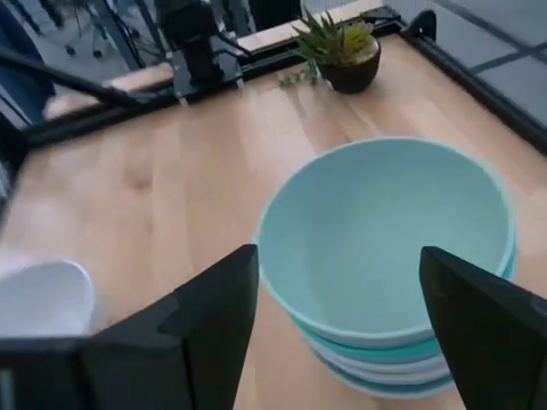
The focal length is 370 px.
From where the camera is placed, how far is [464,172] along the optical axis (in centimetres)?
22.2

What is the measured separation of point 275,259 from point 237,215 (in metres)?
0.240

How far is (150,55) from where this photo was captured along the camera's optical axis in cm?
248.8

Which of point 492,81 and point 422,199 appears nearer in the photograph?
point 422,199

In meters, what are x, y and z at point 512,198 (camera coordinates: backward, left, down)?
(-0.376, -0.261, -0.007)

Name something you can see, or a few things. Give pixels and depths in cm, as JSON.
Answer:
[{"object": "lone white bowl", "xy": [25, 301], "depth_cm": 39.6}, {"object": "small potted plant", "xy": [339, 51], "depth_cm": 52.9}]

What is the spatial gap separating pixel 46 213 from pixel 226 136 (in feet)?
0.958

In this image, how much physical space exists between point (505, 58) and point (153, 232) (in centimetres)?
233.7

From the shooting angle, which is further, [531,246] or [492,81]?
[492,81]

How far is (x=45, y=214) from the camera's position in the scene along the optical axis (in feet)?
1.900

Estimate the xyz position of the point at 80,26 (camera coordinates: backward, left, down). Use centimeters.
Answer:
(-379.3, 189.8, -176.7)

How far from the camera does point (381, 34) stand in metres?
0.679

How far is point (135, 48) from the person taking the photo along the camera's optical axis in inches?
88.12

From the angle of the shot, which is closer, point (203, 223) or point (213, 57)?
point (203, 223)

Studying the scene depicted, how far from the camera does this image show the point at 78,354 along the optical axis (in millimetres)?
36

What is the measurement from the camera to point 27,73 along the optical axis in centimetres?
60.5

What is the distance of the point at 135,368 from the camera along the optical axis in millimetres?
43

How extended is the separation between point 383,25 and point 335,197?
0.543 meters
